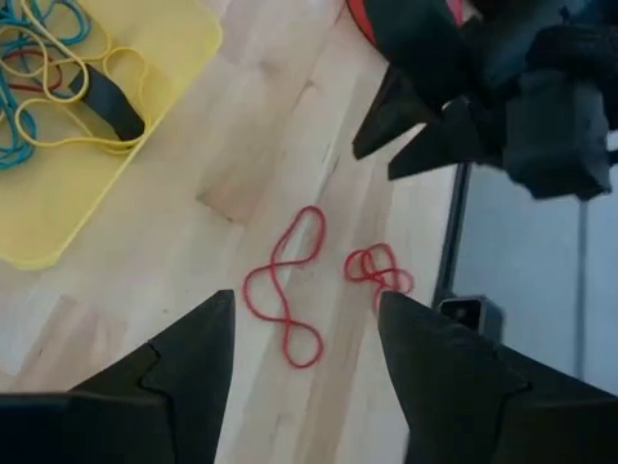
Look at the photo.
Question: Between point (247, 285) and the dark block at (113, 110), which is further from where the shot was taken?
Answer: point (247, 285)

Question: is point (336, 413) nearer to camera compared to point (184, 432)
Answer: No.

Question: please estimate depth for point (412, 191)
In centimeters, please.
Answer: I'd estimate 41.7 cm.

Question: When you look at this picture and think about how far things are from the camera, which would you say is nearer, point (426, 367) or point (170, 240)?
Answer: Looks like point (426, 367).

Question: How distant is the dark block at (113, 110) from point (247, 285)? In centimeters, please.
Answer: Looks like 14.9 cm.

